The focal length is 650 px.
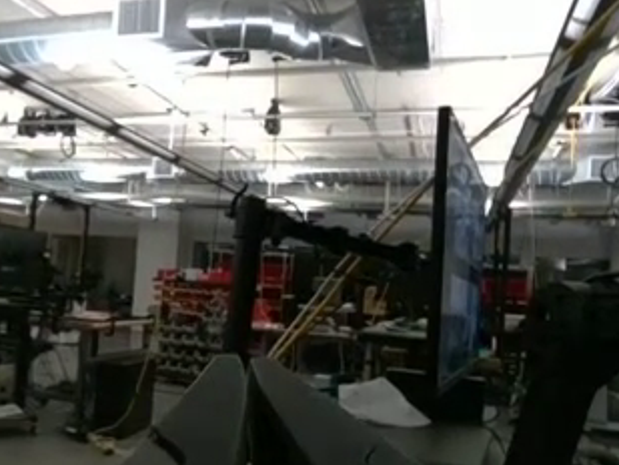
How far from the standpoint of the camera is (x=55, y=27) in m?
3.674

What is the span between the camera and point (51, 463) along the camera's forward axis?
12.108 feet

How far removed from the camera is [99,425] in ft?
14.588

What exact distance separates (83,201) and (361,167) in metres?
2.345

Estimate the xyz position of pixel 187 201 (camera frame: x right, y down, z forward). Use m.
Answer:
(-1.060, -0.267, 5.500)

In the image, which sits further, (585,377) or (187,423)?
(585,377)

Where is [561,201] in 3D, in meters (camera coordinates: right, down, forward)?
(1.926, -0.232, 5.548)

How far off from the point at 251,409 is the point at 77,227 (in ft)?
18.887

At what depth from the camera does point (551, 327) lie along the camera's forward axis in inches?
22.33

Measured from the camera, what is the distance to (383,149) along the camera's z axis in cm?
543.4

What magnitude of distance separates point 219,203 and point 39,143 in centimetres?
162.8

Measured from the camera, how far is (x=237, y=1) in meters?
3.491

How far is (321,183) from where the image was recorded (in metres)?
5.512

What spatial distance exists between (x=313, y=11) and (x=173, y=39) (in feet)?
2.573

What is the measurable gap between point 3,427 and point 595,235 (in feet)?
15.678

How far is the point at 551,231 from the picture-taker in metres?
5.613

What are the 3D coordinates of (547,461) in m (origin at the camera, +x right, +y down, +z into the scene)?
(0.198, 0.196, 0.585)

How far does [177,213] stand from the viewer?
5.594m

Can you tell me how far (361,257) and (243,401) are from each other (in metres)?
1.226
